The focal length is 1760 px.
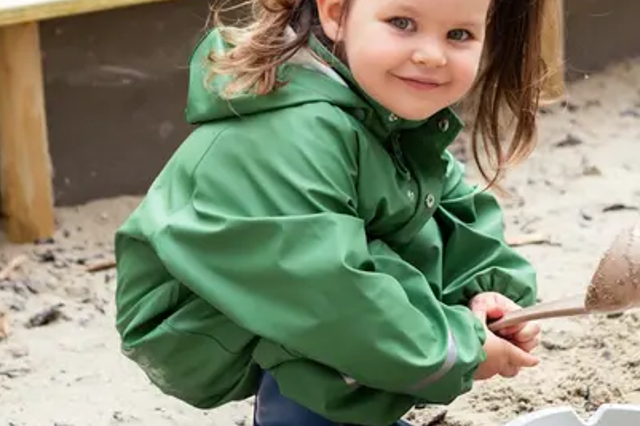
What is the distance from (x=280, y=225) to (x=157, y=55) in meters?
1.61

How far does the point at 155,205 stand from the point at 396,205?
0.31 m

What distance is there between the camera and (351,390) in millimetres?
2172

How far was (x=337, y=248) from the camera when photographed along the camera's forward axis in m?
2.06

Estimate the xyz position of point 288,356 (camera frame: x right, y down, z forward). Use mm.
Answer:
(-39, 176, 2162)

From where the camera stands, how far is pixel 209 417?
2.71 meters

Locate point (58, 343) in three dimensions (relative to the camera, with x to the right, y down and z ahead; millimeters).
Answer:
(-445, 223, 3020)

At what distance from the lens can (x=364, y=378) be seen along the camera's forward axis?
82.9 inches

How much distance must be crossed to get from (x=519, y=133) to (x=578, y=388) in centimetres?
52

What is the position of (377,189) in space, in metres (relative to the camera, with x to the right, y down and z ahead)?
(0.07, -0.03, 2.22)

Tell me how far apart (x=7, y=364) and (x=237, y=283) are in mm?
943

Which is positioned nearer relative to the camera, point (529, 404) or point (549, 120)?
point (529, 404)

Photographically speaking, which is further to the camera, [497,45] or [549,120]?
[549,120]

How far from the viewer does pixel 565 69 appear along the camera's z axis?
4.27m

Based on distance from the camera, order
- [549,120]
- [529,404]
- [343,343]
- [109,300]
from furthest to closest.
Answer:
[549,120] > [109,300] > [529,404] > [343,343]

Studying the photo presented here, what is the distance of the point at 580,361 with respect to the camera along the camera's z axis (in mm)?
2853

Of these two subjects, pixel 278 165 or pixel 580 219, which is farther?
pixel 580 219

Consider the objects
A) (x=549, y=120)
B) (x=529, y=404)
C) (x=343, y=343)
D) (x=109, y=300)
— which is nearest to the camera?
(x=343, y=343)

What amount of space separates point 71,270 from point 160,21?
1.96ft

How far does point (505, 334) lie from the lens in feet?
7.48

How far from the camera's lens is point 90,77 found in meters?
3.52

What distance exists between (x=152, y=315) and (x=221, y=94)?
0.30 m

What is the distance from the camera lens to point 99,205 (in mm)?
3546
